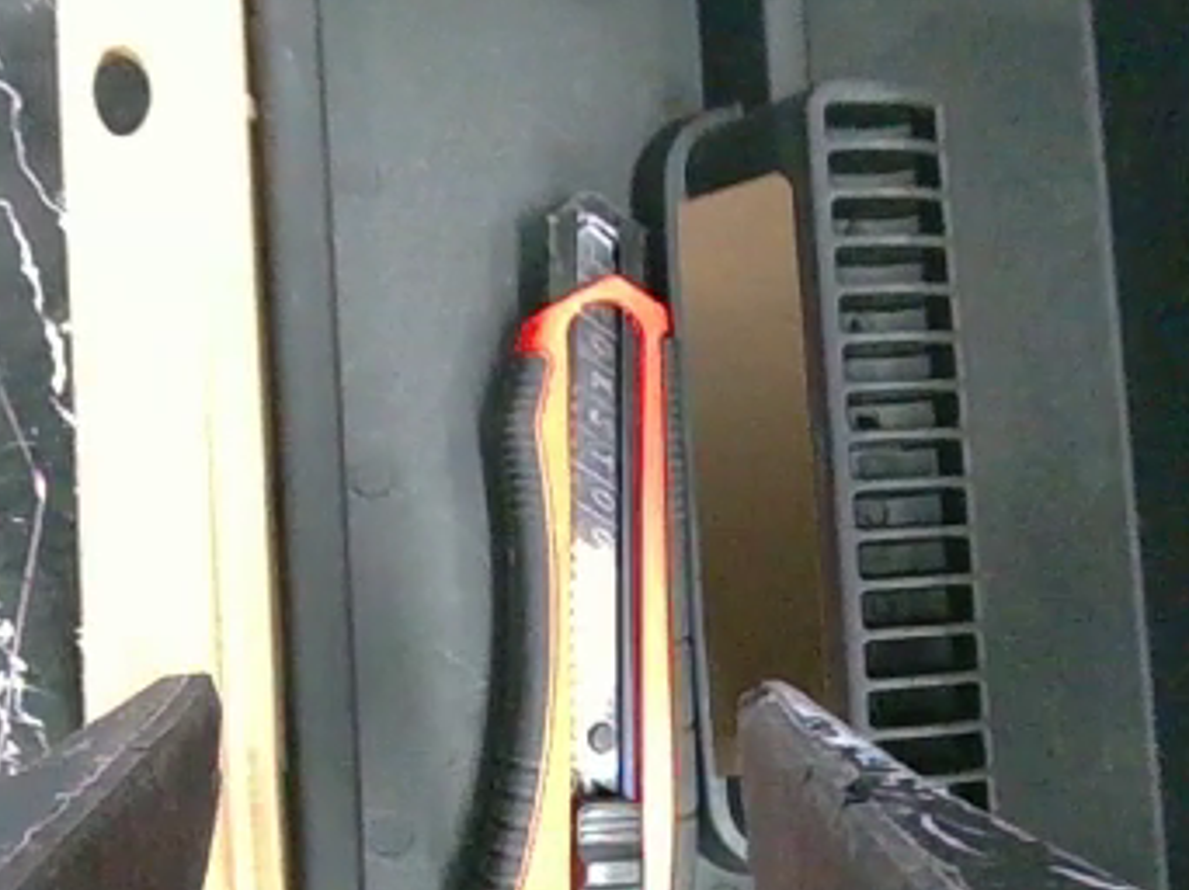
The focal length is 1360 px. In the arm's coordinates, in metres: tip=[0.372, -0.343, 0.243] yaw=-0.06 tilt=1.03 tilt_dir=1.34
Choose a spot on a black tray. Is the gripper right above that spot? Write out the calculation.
Black tray: pixel (418, 318)
Where the gripper would land: (379, 714)
Error right in the image: about 0.014 m
Error up in the image: about 0.072 m
Image right, in the arm's axes = (cos(yaw), sin(yaw)) = (cos(-0.06), sin(-0.06)) = (0.998, -0.060)
Image up, in the arm's axes = (-sin(yaw), cos(yaw)) = (0.060, 0.998)
Move = error right * image right + error up * image up = 0.014 * (0.998, -0.060) + 0.072 * (0.060, 0.998) = (0.018, 0.071) m
Target = tip + move = (0.372, -0.343) + (0.018, 0.071) = (0.390, -0.272) m
Distance to move = sqrt(0.018^2 + 0.071^2) = 0.073 m
Lined up (within 0.02 m)? 0.073 >= 0.02, so no
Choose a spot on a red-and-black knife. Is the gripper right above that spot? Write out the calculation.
Red-and-black knife: pixel (585, 683)
Where the gripper would land: (379, 714)
Error right in the image: about 0.042 m
Error up in the image: about 0.006 m
Image right, in the arm's axes = (cos(yaw), sin(yaw)) = (cos(-0.06), sin(-0.06)) = (0.998, -0.060)
Image up, in the arm's axes = (-sin(yaw), cos(yaw)) = (0.060, 0.998)
Move = error right * image right + error up * image up = 0.042 * (0.998, -0.060) + 0.006 * (0.060, 0.998) = (0.042, 0.003) m
Target = tip + move = (0.372, -0.343) + (0.042, 0.003) = (0.414, -0.340) m
Distance to move = sqrt(0.042^2 + 0.003^2) = 0.042 m
Lined up (within 0.02 m)? 0.042 >= 0.02, so no
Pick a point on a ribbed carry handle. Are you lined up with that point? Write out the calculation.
Ribbed carry handle: pixel (818, 457)
Where the gripper would land: (379, 714)
Error right in the image: about 0.070 m
Error up in the image: about 0.041 m
Image right, in the arm's axes = (cos(yaw), sin(yaw)) = (cos(-0.06), sin(-0.06)) = (0.998, -0.060)
Image up, in the arm's axes = (-sin(yaw), cos(yaw)) = (0.060, 0.998)
Move = error right * image right + error up * image up = 0.070 * (0.998, -0.060) + 0.041 * (0.060, 0.998) = (0.072, 0.037) m
Target = tip + move = (0.372, -0.343) + (0.072, 0.037) = (0.444, -0.306) m
Distance to move = sqrt(0.072^2 + 0.037^2) = 0.081 m
Lined up (within 0.02 m)? 0.081 >= 0.02, so no
